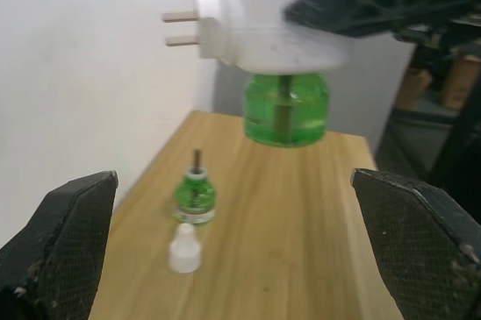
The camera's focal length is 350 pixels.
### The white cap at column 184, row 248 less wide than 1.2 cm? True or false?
false

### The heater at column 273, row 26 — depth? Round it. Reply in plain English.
The heater at column 273, row 26 lies at roughly 13 cm from the camera.

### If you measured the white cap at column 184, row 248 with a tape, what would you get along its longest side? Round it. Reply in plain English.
In the real world, the longest dimension of the white cap at column 184, row 248 is about 4 cm.

